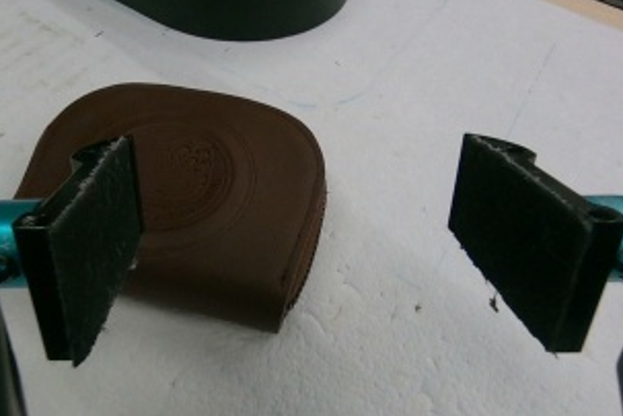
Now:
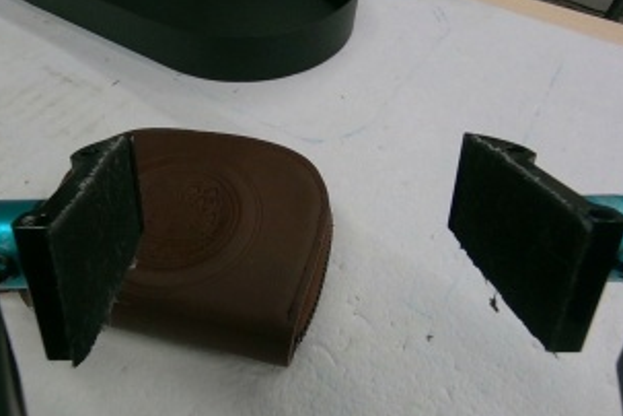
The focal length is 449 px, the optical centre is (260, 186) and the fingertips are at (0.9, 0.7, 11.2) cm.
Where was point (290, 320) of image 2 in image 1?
[284, 287]
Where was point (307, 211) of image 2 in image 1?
[302, 177]
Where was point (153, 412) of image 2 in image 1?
[137, 376]
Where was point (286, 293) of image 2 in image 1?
[279, 260]
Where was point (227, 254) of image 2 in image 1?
[219, 217]
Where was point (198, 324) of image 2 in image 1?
[187, 288]
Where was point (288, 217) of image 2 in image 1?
[283, 182]
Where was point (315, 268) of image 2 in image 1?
[309, 236]
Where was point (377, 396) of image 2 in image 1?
[364, 364]
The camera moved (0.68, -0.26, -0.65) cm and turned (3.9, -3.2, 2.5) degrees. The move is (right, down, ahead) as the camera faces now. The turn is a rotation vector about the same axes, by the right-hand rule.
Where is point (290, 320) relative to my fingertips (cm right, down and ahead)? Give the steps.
In image 1: (284, 287)
Lens distortion: small
Without the rotation = (284, 287) rotated by (-3.9, 3.2, -2.5) degrees = (315, 319)
Shift in x = 315 − 290 = 25 px
Pixels from centre = 315 − 260 = 55 px
Depth = (focal length × move right − pixels from centre × move ahead) / shift = (449 × 0.68 − 55 × (-0.65)) / 25 = (305.32 − (-35.75)) / 25 = 341.07 / 25 = 13.6 cm
Right of the camera = (x − centre x) × depth / focal length = (290 − 260) × 13.6 / 449 = 0.9 cm
Down from the camera = (y − centre y) × depth / focal length = (320 − 186) × 13.6 / 449 = 4.1 cm
From the fingertips = (right, down, depth) − fingertips = (0.9, 4.1, 13.6) − (0.9, 0.7, 11.2) = (0.0, 3.4, 2.4) cm
Between the fingers? no
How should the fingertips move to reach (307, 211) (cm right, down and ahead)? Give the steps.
In image 1: (302, 177)
Lens distortion: small
Without the rotation = (302, 177) rotated by (-3.9, 3.2, -2.5) degrees = (328, 205)
Shift in x = 328 − 307 = 21 px
Pixels from centre = 328 − 260 = 68 px
Depth = (focal length × move right − pixels from centre × move ahead) / shift = (449 × 0.68 − 68 × (-0.65)) / 21 = (305.32 − (-44.2)) / 21 = 349.52 / 21 = 16.6 cm
Right of the camera = (x − centre x) × depth / focal length = (307 − 260) × 16.6 / 449 = 1.7 cm
Down from the camera = (y − centre y) × depth / focal length = (211 − 186) × 16.6 / 449 = 0.9 cm
From the fingertips = (right, down, depth) − fingertips = (1.7, 0.9, 16.6) − (0.9, 0.7, 11.2) = (0.8, 0.2, 5.4) cm
Between the fingers? no
